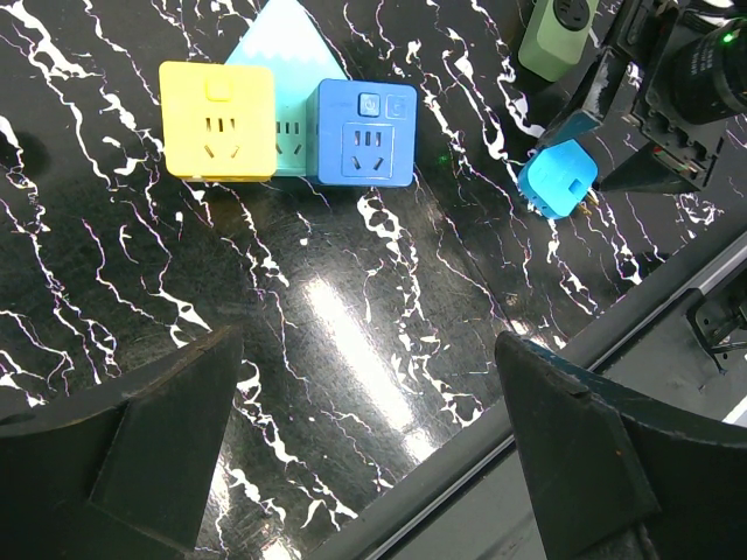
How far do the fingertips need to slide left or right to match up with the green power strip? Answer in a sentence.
Lining my fingers up with the green power strip takes a sideways move of 15.7 cm to the right.
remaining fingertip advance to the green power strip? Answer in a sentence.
Projected onto the approach axis, the distance from the fingertips to the green power strip comes to 33.8 cm.
